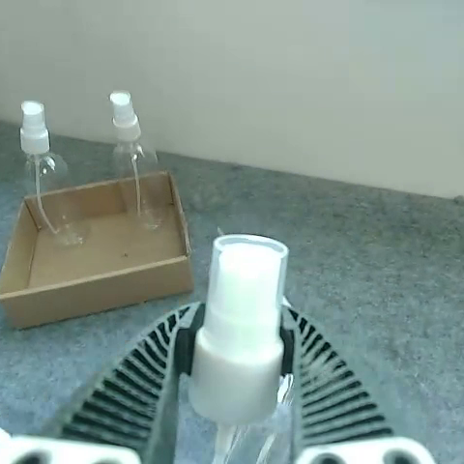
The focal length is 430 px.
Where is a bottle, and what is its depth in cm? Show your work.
Position in the image: (45, 166)
Opposite edges: (21, 106), (70, 245)
Size in the image = √((70 - 21)² + (245 - 106)²) = 147 px
Physical size ≈ 14.5 cm
Depth = focal length · physical size / size in the image = 430 · 14.5 / 147 = 42.4 cm
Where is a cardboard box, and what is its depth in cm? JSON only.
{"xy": [52, 275], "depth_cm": 41.2}
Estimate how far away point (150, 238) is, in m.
0.446
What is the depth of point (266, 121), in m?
0.502
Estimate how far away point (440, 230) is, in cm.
42.9
